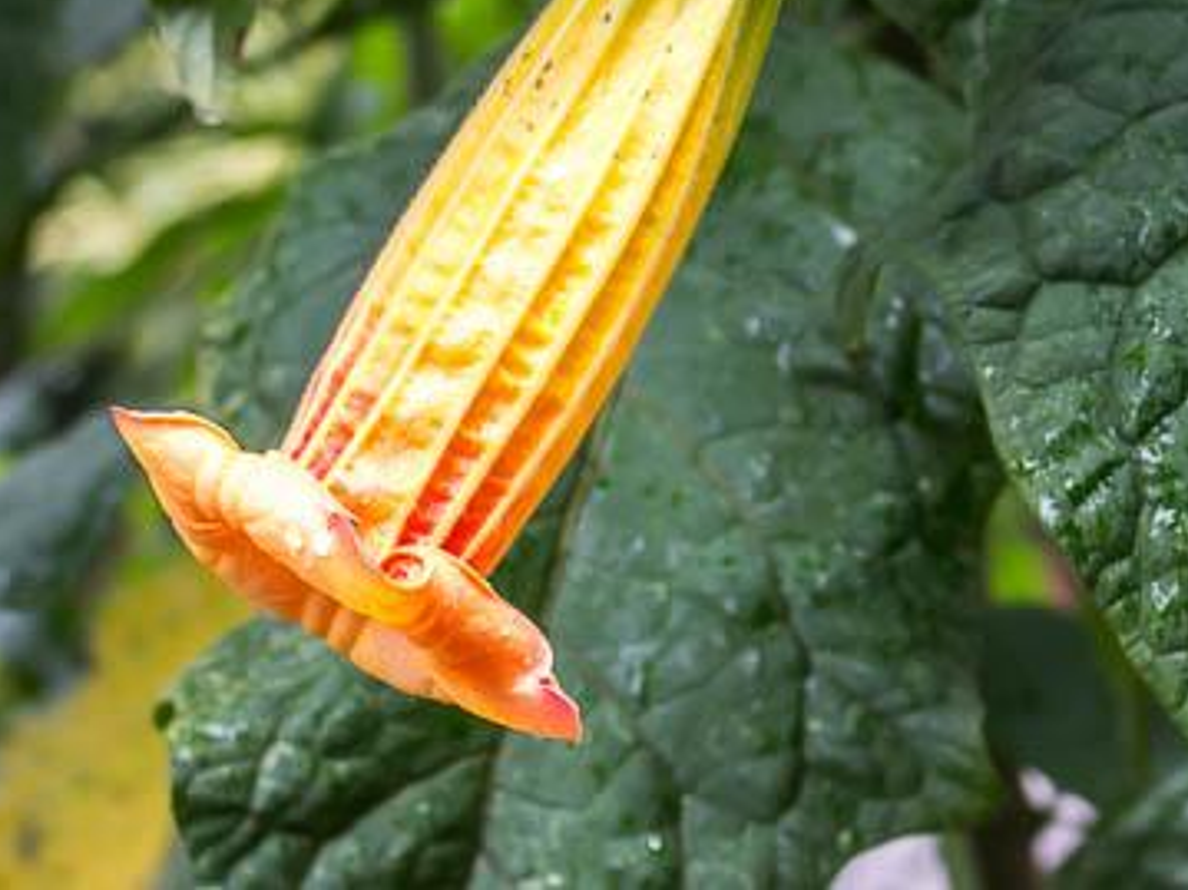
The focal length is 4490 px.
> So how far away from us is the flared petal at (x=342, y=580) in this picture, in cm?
56.7 centimeters.
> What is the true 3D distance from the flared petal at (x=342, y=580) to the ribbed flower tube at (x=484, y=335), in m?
0.043 meters.
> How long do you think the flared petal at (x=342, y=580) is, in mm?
71 millimeters.
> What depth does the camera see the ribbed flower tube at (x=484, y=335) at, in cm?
59.4 centimeters.
